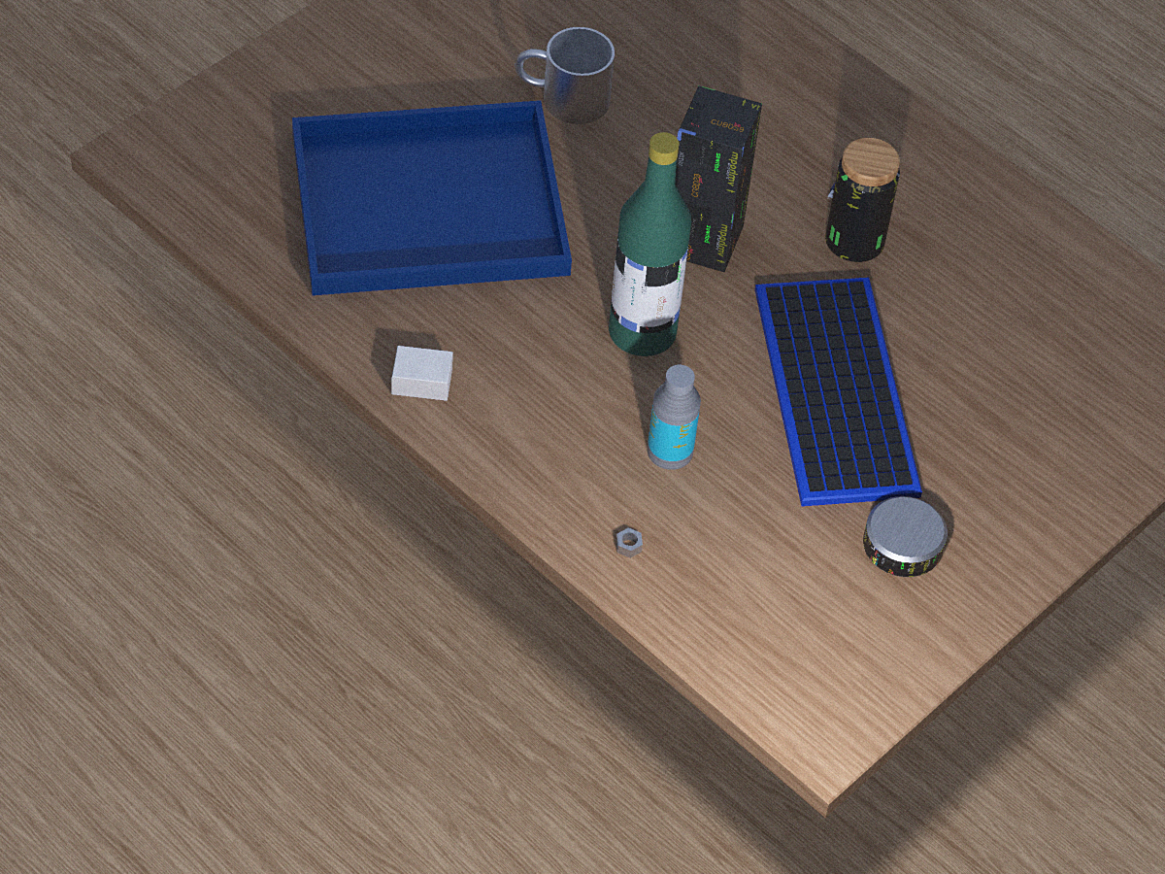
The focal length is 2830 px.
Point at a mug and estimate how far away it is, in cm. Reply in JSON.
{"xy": [574, 74], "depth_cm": 326.4}
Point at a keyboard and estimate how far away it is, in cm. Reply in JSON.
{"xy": [837, 392], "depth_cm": 308.3}
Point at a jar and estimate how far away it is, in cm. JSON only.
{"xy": [863, 199], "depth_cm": 313.1}
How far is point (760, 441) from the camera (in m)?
3.058
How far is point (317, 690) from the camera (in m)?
3.585
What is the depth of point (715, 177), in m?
3.086
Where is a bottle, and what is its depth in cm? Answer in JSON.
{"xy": [650, 257], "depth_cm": 298.9}
